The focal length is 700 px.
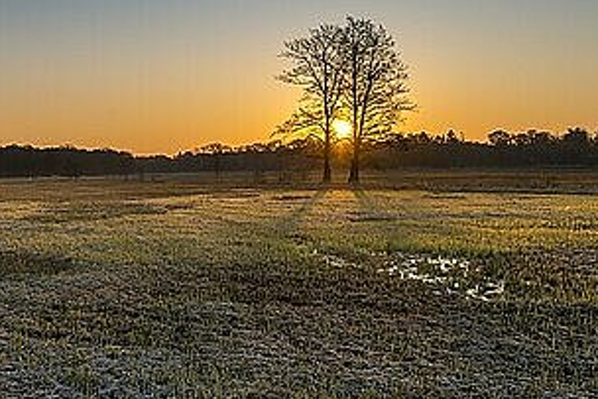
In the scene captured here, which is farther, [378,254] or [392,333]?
[378,254]

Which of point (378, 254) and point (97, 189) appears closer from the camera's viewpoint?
point (378, 254)

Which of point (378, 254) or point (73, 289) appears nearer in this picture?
point (73, 289)

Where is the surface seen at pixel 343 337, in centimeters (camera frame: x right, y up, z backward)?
(60, -199, -1048)

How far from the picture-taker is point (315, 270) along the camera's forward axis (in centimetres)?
1657

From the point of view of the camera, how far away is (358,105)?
57525 millimetres

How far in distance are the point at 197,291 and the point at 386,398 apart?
21.1 ft

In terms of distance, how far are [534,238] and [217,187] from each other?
139 feet

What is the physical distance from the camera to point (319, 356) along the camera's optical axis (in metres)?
9.40

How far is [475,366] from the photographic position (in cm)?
922

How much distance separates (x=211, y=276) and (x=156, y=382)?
7339 mm

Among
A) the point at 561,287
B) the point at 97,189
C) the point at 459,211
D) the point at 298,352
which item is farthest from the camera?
the point at 97,189

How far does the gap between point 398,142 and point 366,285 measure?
4513cm

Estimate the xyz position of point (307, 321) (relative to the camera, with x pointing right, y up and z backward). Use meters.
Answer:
(0.11, -1.95, -11.46)

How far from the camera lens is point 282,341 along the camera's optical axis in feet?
33.3

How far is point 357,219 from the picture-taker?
3053 centimetres

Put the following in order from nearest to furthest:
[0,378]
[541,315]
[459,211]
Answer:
[0,378], [541,315], [459,211]

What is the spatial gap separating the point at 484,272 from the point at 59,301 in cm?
955

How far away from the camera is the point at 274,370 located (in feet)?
28.6

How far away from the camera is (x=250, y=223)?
2822cm

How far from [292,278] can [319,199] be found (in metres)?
28.6

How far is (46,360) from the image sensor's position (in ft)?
28.5

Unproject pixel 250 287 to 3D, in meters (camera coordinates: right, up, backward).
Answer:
(-1.00, -1.79, -14.22)
